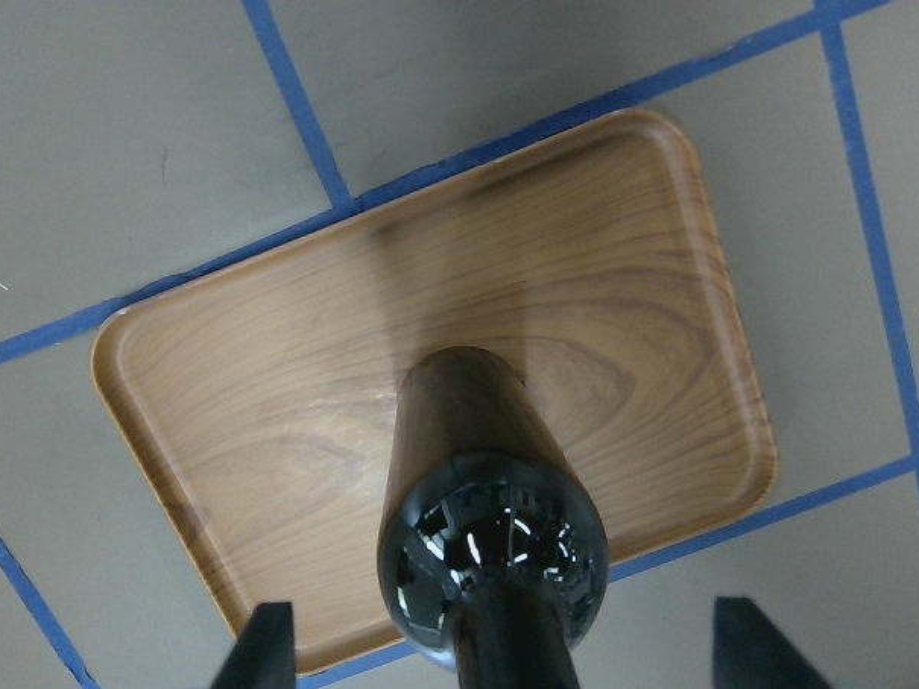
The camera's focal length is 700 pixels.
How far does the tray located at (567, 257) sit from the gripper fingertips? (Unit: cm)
22.7 cm away.
